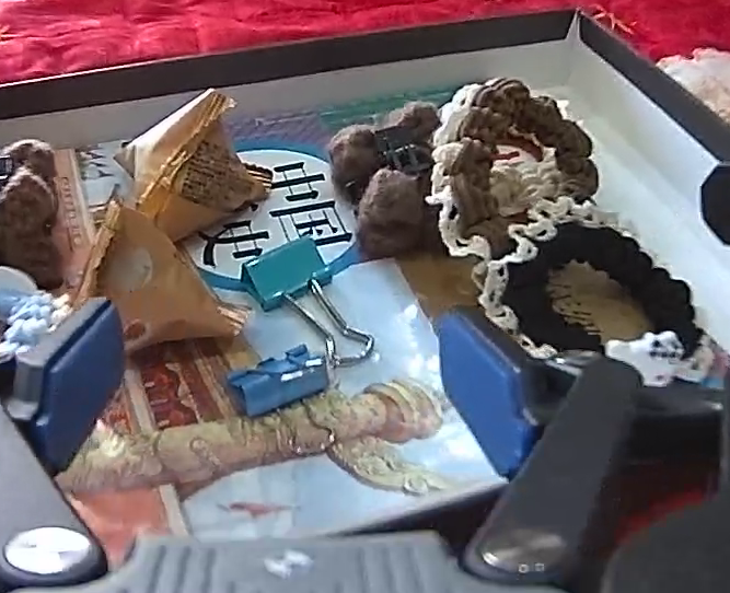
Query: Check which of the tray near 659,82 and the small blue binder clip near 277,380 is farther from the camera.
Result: tray
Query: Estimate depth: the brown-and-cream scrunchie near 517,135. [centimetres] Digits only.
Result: 28.4
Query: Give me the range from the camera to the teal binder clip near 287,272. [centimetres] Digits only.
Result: 26.0
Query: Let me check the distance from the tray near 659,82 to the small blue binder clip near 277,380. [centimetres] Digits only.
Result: 20.1
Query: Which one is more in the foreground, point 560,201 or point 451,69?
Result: point 560,201
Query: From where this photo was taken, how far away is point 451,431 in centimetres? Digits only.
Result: 22.6
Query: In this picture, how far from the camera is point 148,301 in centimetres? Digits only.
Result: 22.2
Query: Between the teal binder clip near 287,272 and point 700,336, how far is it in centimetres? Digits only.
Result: 13.1
